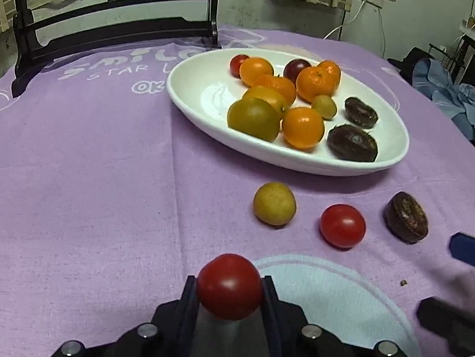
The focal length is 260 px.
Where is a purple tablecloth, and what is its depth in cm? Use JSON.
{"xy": [60, 186], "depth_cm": 16.5}
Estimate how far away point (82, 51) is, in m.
0.33
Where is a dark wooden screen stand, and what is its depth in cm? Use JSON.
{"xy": [111, 31], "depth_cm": 31.6}
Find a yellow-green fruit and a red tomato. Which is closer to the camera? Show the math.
Yellow-green fruit: at (275, 204), depth ≈ 14.8 cm
Red tomato: at (229, 293), depth ≈ 10.2 cm
Comparison: 10.2 < 14.8
Closer to the camera: red tomato
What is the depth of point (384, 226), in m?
0.17
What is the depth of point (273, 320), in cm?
8.7
